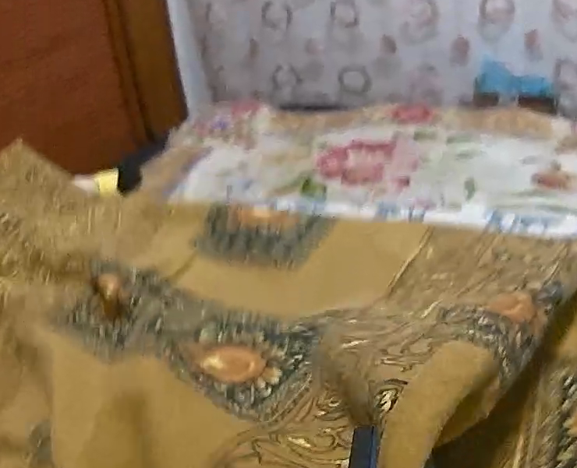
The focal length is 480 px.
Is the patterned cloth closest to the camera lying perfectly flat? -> No, it is rumpled, with raised folds.
Does the spot at (x=129, y=29) lie beyond 70 centimetres of the camera? Format: JSON -> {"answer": true}
Camera-to-floral bedspread at (x=462, y=166) range, in cm? Format: JSON -> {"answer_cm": 103.4}
Can you tell how far the spot at (x=93, y=412) is from the camera, in cm? Format: JSON -> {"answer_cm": 19.8}
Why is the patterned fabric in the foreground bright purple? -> It isn't purple; it's mustard-tan.
Calculate the distance from the spot at (x=42, y=181) to the floral bedspread at (x=462, y=166). Report lengths in cm. Format: JSON -> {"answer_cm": 88.3}
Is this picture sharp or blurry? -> It is quite blurry, with soft edges and smeared detail throughout.
